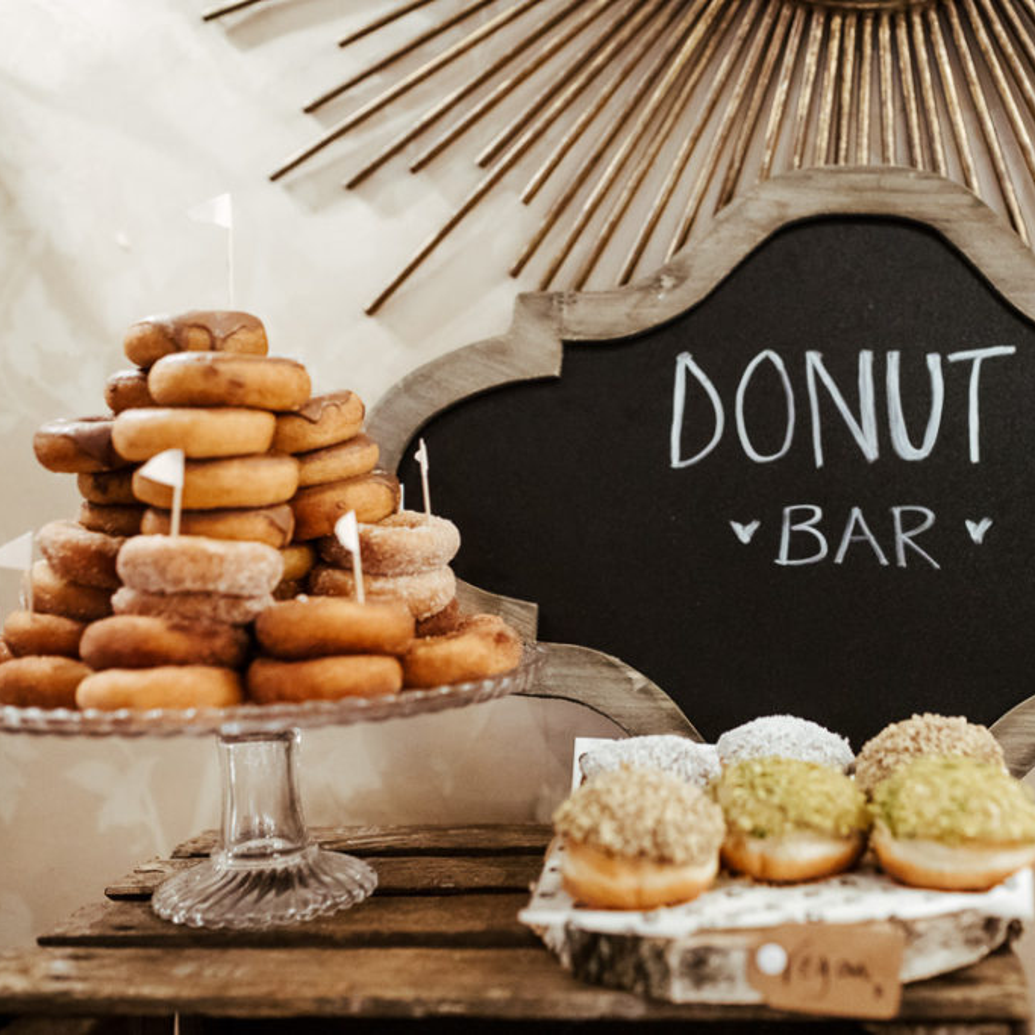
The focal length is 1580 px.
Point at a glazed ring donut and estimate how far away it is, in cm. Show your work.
Position in the image: (199, 565)
Opposite edges: (117, 561), (282, 570)
Size in the image = √((282 - 117)² + (570 - 561)²) = 165 px
Physical size ≈ 8.1 cm
Distance = focal length · physical size / size in the image = 1580 · 8.1 / 165 = 77.6 cm
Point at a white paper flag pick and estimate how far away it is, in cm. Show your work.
Position in the image: (228, 222)
Opposite edges: (212, 197), (234, 306)
Size in the image = √((234 - 212)² + (306 - 197)²) = 111 px
Physical size ≈ 6.2 cm
Distance = focal length · physical size / size in the image = 1580 · 6.2 / 111 = 88.3 cm
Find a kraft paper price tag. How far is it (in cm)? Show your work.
Position in the image: (829, 969)
Opposite edges: (747, 964), (899, 972)
Size in the image = √((899 - 747)² + (972 - 964)²) = 152 px
Physical size ≈ 6.9 cm
Distance = focal length · physical size / size in the image = 1580 · 6.9 / 152 = 71.7 cm
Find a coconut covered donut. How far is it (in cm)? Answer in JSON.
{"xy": [955, 823], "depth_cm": 74.4}
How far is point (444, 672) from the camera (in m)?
0.811
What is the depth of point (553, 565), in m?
0.968
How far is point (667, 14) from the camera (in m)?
1.048
